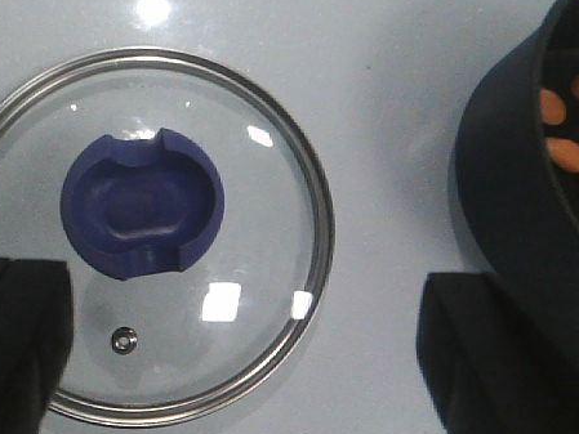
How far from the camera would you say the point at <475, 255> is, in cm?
31.9 cm
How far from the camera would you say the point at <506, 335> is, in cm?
9.5 cm
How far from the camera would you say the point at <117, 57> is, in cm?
30.4 cm
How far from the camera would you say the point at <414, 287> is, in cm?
31.0 cm
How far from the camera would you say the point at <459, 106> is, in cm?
33.4 cm
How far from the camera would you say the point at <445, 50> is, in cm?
33.9 cm
